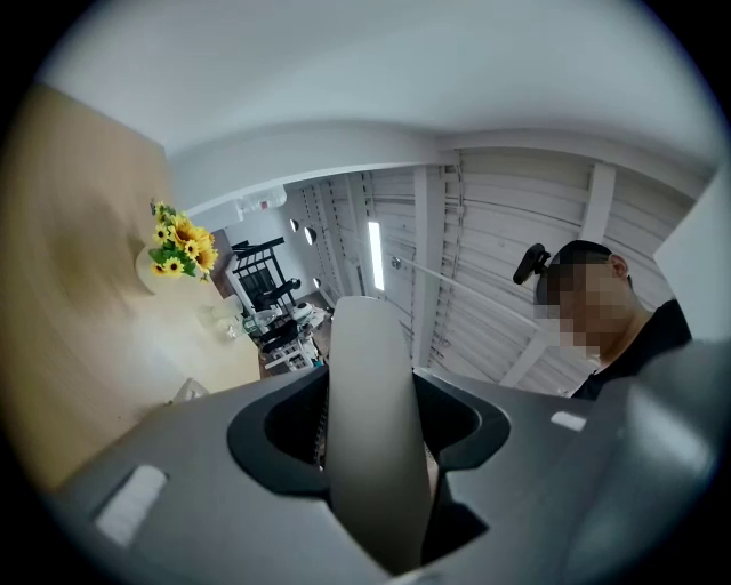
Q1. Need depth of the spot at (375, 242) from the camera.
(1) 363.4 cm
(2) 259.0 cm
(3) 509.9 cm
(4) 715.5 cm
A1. 2

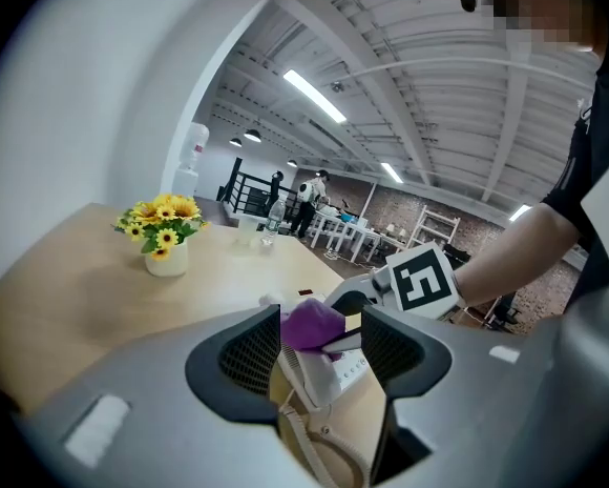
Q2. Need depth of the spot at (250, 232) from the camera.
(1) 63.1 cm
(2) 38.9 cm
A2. 1

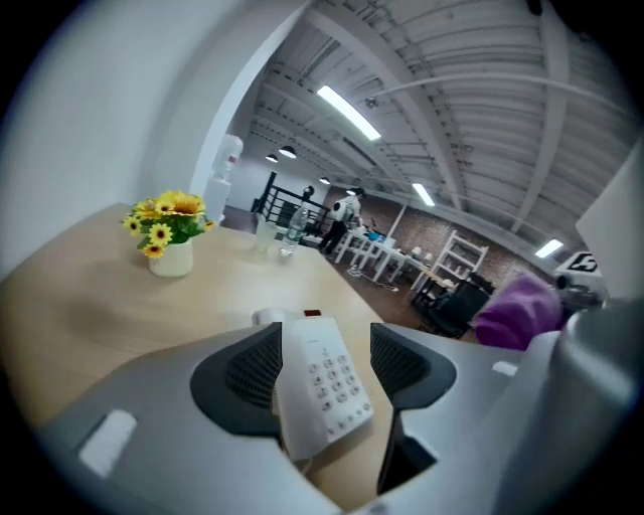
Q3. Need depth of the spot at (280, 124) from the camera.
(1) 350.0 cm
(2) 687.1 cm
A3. 1

